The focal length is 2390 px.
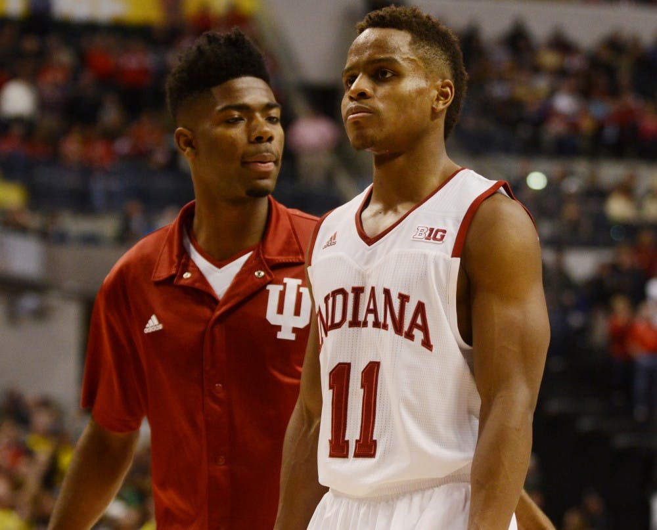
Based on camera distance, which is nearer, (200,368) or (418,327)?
(418,327)

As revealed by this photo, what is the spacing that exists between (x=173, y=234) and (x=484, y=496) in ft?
10.6

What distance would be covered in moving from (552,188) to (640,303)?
119 inches

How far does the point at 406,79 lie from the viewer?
6316 millimetres

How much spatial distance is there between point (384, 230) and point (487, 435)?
87 centimetres

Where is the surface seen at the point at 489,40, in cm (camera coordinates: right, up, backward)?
(307, 429, -4562)

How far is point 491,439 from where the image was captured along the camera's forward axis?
226 inches

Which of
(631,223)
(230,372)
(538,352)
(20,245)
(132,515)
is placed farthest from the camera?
(631,223)

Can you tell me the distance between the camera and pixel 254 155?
8219 millimetres

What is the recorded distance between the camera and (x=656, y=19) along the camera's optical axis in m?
48.2

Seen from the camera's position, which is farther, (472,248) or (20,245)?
(20,245)

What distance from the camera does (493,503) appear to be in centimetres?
568

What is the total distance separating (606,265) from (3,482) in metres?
12.3

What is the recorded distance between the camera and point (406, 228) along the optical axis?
20.6 ft

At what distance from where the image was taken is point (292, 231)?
8.57m

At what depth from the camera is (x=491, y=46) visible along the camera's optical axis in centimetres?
4437

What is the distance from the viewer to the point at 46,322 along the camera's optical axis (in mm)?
28906

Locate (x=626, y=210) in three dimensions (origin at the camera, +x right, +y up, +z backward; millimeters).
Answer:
(4446, 814, -35625)

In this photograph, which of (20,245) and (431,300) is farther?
(20,245)

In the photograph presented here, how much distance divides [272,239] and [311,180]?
29761 millimetres

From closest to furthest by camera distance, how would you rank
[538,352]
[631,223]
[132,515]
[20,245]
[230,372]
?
[538,352] < [230,372] < [132,515] < [20,245] < [631,223]

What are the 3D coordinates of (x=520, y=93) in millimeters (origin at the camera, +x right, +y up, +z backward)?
(3355, 2994, -41687)

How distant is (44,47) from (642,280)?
13.4 m
